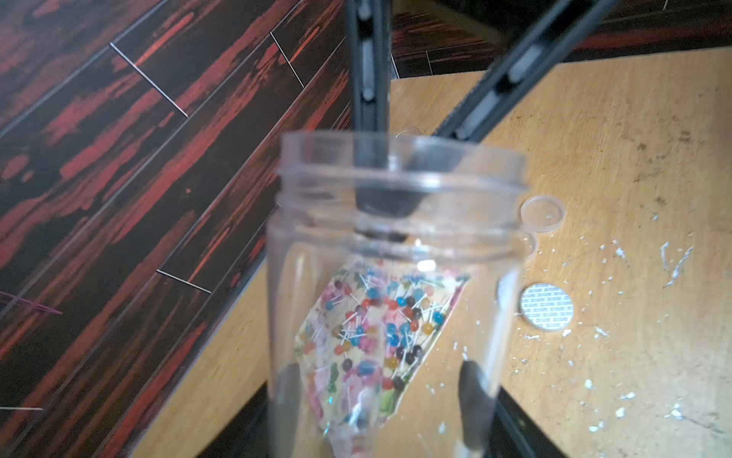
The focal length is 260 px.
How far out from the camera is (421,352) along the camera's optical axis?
0.061 metres

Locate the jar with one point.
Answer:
[395, 245]

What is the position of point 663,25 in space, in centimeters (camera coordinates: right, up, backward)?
(48.4, 32.7, -43.1)

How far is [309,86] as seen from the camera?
0.588 metres

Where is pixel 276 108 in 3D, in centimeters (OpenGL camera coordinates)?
(-20.8, 24.4, -54.0)

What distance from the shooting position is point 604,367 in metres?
0.268

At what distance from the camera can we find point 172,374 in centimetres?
49.5

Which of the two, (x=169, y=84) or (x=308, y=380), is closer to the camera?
(x=308, y=380)

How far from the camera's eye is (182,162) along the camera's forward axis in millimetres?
433

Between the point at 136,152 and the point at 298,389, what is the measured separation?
494 mm

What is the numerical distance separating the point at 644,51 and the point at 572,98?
16.1 cm

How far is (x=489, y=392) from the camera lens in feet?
0.234

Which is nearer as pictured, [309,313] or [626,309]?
[309,313]

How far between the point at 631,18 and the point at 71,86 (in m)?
0.856

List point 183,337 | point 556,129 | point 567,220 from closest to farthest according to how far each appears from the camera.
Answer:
1. point 567,220
2. point 556,129
3. point 183,337

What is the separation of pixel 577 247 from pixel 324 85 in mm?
594

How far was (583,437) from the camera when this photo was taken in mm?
249

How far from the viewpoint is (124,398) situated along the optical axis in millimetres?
443
